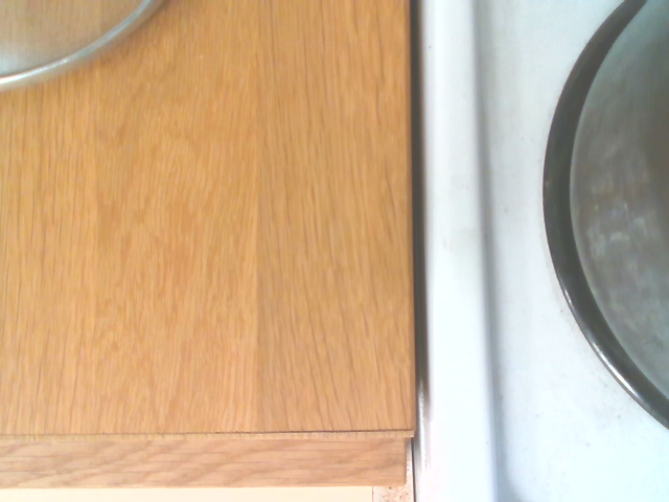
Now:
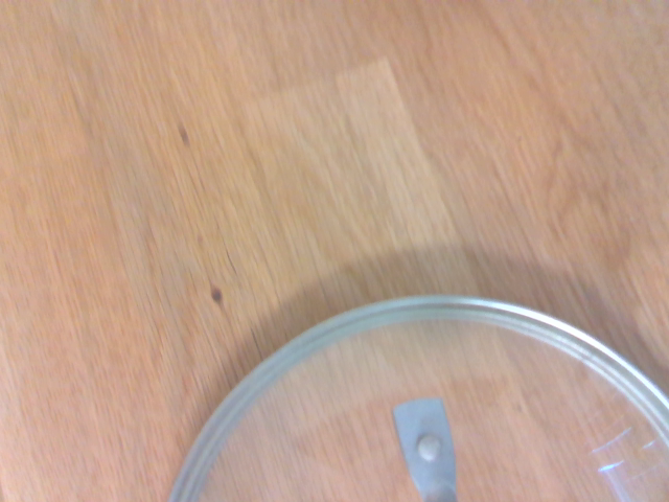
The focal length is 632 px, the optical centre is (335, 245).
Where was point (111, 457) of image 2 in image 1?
out of view
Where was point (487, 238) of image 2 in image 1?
out of view
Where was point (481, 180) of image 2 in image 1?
out of view
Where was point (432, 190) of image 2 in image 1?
out of view
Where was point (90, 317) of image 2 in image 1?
out of view
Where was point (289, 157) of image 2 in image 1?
out of view
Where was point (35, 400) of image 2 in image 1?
out of view
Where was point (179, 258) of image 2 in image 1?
out of view
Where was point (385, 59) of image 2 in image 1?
out of view
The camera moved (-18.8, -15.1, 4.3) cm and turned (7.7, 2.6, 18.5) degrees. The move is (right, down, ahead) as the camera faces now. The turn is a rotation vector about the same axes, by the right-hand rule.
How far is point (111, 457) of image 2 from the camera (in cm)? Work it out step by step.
Same point in image 1: out of view, so can't triangulate
Depth ≈ 19.7 cm
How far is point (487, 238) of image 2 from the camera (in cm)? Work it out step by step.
Same point in image 1: out of view, so can't triangulate
Depth ≈ 21.0 cm
